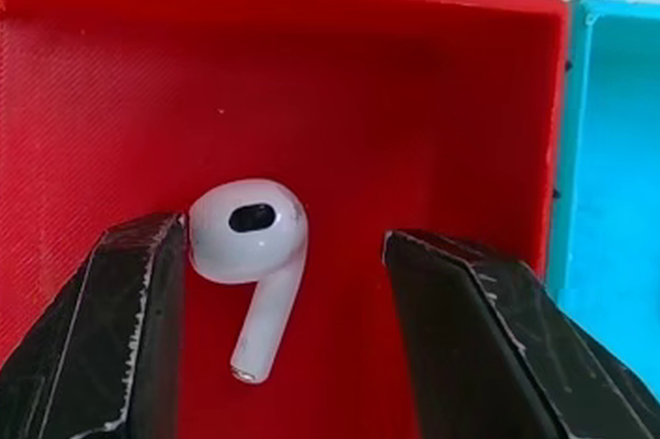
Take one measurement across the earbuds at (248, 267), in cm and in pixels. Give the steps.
Real size ≈ 3.0 cm
Edges: (248, 179), (248, 383)
Size in pixels = 383 - 179 = 204 px
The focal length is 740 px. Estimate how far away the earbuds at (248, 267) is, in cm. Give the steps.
Distance from the camera = focal length · real size / size in pixels = 740 · 3.0 / 204 = 10.9 cm
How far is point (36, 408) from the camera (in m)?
0.063
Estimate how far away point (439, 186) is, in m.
0.115
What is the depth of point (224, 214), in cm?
10.5
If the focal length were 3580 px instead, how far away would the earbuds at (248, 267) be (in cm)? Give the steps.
Distance from the camera = focal length · real size / size in pixels = 3580 · 3.0 / 204 = 52.6 cm
